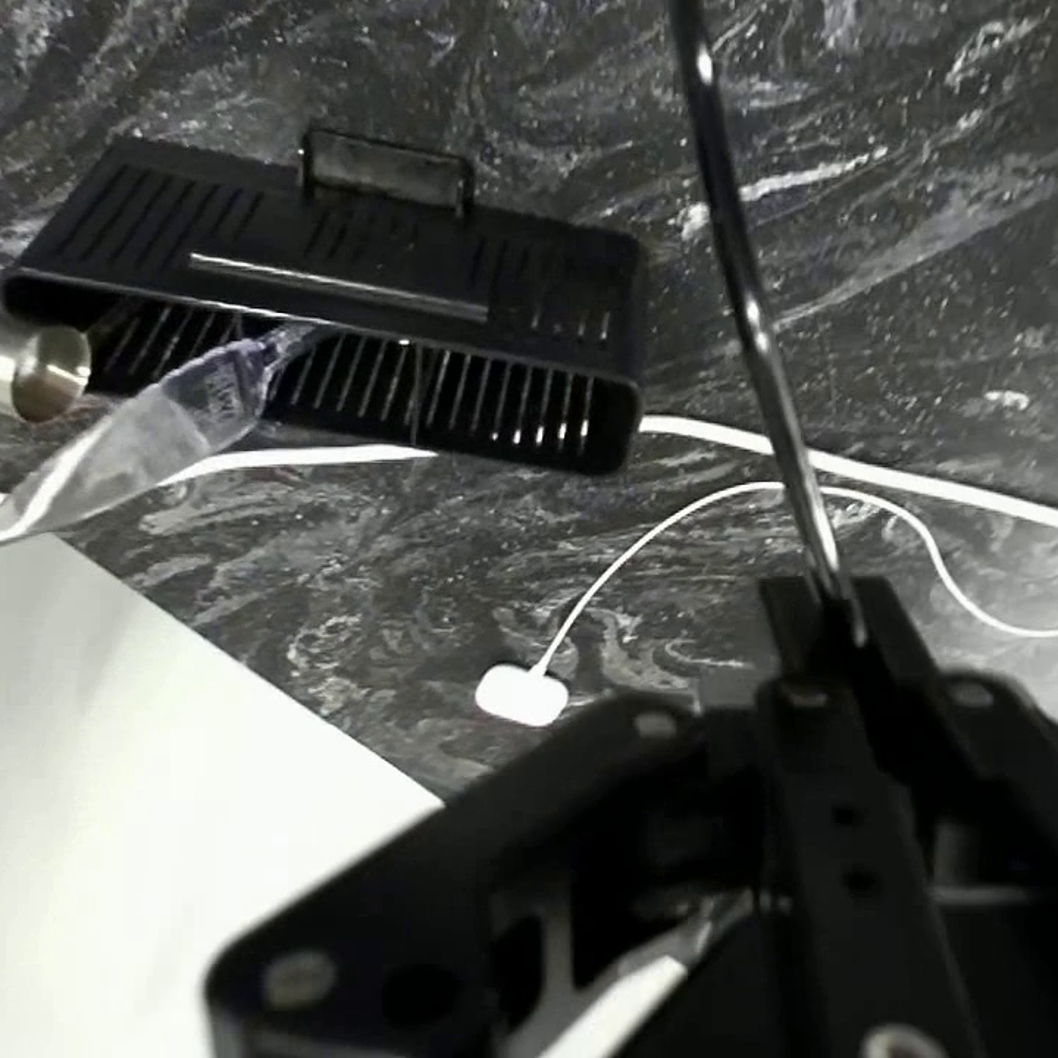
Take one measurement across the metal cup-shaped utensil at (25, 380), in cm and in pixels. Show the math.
True size ≈ 3.8 cm
Edges: (18, 419), (37, 325)
Apparent size = sqrt((37 - 18)^2 + (419 - 325)^2) = 96 px
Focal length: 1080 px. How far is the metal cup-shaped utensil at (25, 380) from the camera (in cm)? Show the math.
Distance from the camera = focal length * true size / apparent size = 1080 * 3.8 / 96 = 42.8 cm
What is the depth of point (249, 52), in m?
0.47
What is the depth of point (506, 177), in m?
0.51
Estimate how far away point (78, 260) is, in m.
0.43
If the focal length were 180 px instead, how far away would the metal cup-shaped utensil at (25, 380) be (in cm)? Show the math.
Distance from the camera = focal length * true size / apparent size = 180 * 3.8 / 96 = 7.1 cm
